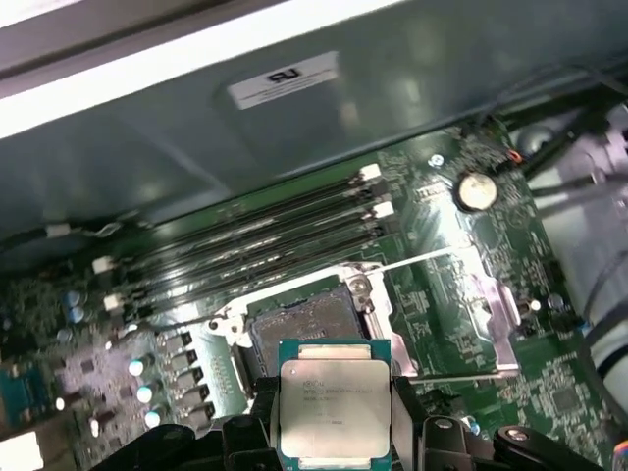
How far does the cpu cover at (492, 309) lie from the point of view of this shot? Use a full sentence.
Looking through the camera, the cpu cover at (492, 309) is about 21.0 centimeters away.
In this picture, how far from the camera is the spot at pixel (330, 365)? Use a full sentence.
From the lens, the spot at pixel (330, 365) is about 15.1 centimeters away.
For this image, determine the depth of the spot at pixel (105, 296). Use a full sentence.
The picture puts the spot at pixel (105, 296) at a depth of 19.9 centimeters.
depth of the spot at pixel (317, 411)
Use a full sentence.
In camera coordinates, the spot at pixel (317, 411) has a depth of 15.0 centimeters.
